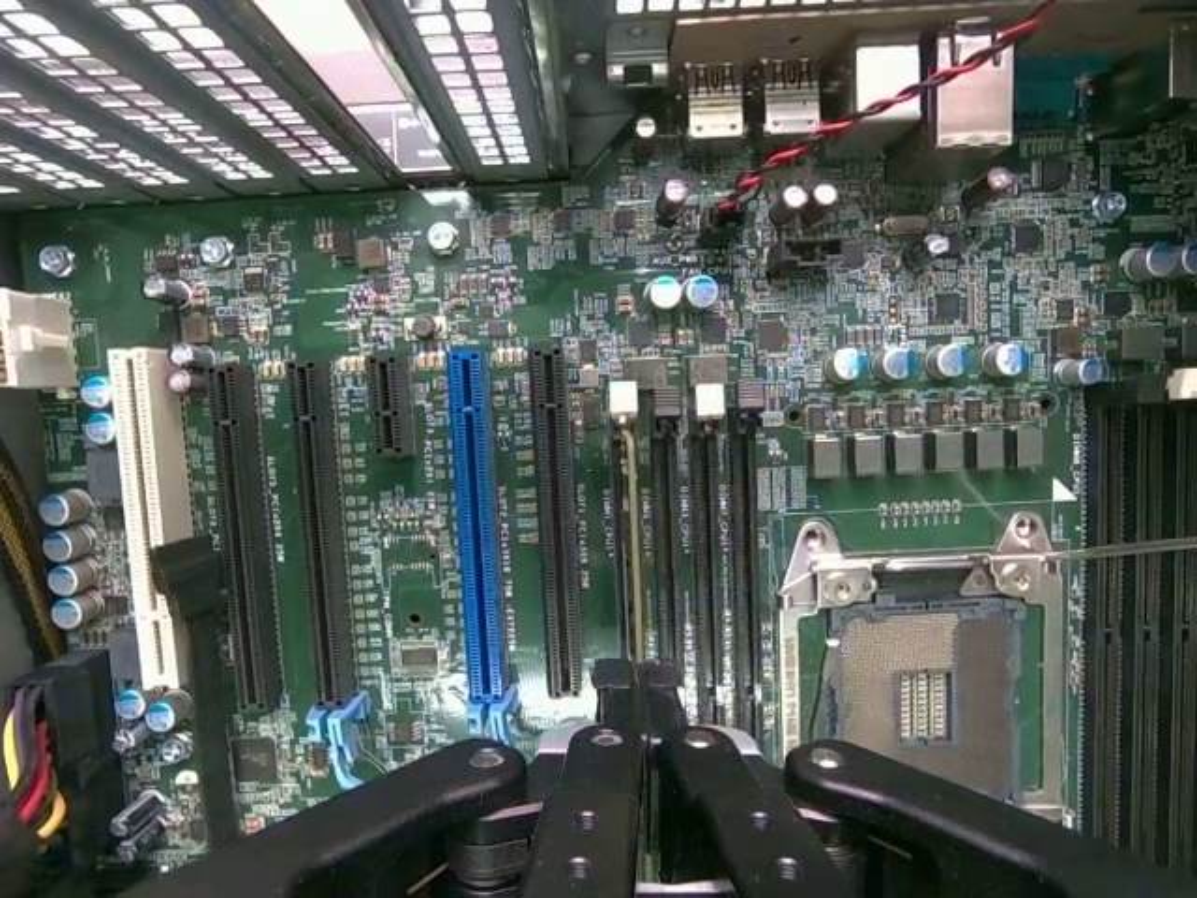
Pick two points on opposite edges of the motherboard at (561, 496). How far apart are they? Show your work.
Actual size: about 26.6 cm
Endpoints: (90, 519), (1086, 472)
Size in the image = sqrt((1086 - 90)^2 + (519 - 472)^2) = 997 px
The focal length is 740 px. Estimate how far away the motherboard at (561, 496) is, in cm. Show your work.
Distance = focal length * actual size / size in the image = 740 * 26.6 / 997 = 19.7 cm
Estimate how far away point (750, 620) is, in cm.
19.5
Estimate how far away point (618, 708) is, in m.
0.13
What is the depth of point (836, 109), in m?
0.17
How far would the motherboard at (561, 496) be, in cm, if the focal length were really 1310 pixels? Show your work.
Distance = focal length * actual size / size in the image = 1310 * 26.6 / 997 = 35.0 cm
